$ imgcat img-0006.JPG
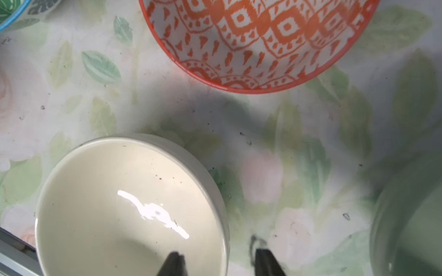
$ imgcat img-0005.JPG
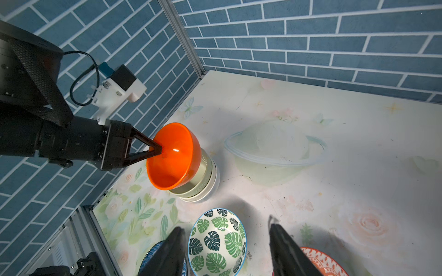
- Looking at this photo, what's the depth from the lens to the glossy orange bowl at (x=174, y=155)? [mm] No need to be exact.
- Somewhere near 319 mm.
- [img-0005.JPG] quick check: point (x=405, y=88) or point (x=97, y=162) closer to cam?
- Point (x=97, y=162), it seems.
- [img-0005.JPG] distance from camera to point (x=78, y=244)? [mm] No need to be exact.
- Its depth is about 471 mm.
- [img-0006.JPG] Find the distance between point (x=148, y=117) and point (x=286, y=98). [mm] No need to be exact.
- About 104 mm apart.
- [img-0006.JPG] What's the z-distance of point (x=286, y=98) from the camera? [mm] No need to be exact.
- That's 174 mm.
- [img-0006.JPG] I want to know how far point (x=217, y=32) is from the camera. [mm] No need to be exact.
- About 156 mm from the camera.
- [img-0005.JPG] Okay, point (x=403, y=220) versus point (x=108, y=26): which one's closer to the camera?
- Pretty sure it's point (x=403, y=220).
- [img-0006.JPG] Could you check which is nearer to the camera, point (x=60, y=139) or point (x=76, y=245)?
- Looks like point (x=76, y=245).
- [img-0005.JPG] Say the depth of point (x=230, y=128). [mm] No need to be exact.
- Somewhere near 512 mm.
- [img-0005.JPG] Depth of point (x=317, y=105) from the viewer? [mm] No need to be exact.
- It's about 450 mm away.
